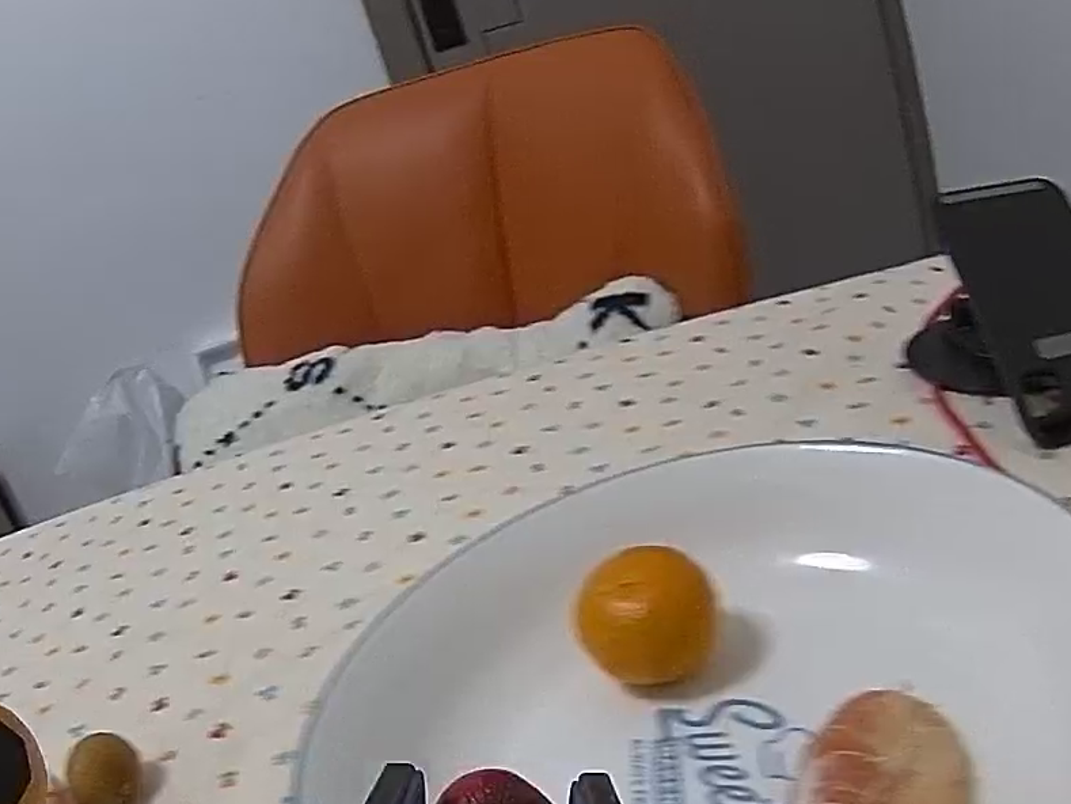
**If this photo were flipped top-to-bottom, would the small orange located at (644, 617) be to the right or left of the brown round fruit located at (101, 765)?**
right

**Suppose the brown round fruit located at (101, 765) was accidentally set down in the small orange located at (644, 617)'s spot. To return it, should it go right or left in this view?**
left

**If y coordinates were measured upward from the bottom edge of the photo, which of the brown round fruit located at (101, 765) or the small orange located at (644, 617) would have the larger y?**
the small orange

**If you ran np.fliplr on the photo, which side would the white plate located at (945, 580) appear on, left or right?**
left

